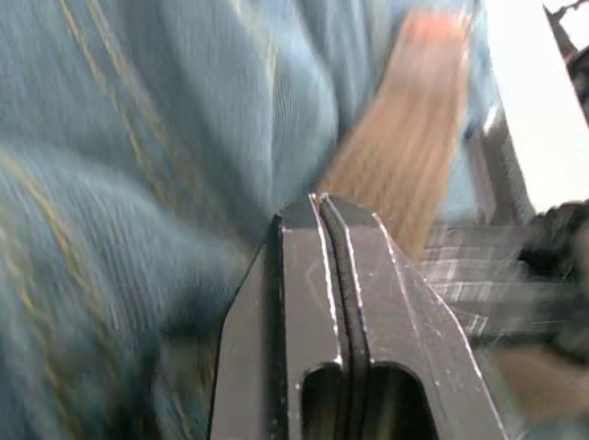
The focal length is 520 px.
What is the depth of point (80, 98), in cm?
9.2
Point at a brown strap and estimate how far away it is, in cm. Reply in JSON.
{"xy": [388, 168], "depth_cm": 12.7}
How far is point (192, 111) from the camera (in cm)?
10.3
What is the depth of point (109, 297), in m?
0.07
